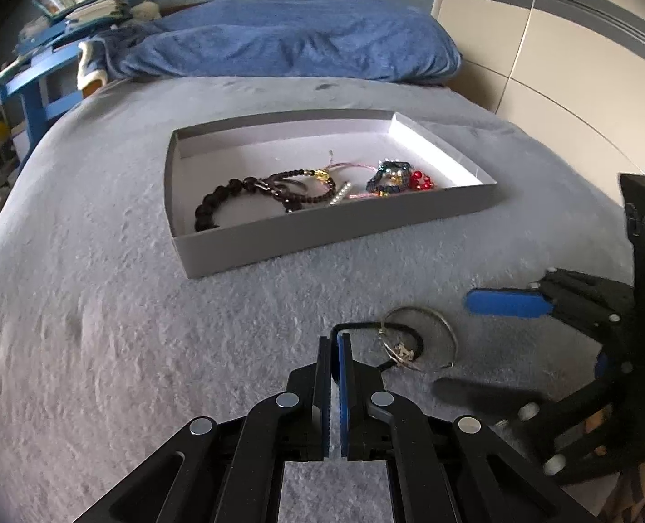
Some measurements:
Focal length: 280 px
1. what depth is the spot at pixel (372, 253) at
7.7 inches.
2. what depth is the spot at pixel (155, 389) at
4.5 inches.
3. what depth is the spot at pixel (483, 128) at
21.8 inches.
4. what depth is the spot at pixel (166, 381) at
4.6 inches.
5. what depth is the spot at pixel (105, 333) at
5.1 inches.
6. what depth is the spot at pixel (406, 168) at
10.3 inches.
